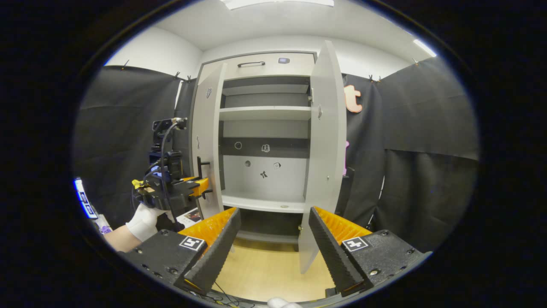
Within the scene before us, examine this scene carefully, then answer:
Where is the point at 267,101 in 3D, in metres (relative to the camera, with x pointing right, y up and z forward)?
(-0.040, 0.381, 0.756)

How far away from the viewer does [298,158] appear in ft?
2.65

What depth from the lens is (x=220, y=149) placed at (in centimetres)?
83.5

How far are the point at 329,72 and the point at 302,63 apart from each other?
1.064 feet

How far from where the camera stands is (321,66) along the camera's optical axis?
261 mm

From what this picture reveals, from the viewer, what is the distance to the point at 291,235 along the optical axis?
2.129ft

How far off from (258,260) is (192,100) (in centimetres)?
98.2

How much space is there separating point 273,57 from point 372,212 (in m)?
1.58

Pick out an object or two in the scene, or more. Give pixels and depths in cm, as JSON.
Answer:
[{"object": "cabinet", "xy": [264, 141], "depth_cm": 81.6}]

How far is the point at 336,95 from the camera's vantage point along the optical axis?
0.20 meters

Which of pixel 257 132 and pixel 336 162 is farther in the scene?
pixel 257 132

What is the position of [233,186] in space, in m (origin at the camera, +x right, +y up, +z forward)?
(-0.273, -0.224, 0.885)

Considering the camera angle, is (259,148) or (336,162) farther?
(259,148)

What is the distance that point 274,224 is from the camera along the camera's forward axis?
0.74 meters

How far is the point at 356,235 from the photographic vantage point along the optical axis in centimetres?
7.5

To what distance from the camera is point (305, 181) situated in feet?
2.59

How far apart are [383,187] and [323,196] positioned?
3.657 ft

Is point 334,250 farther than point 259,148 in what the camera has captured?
No
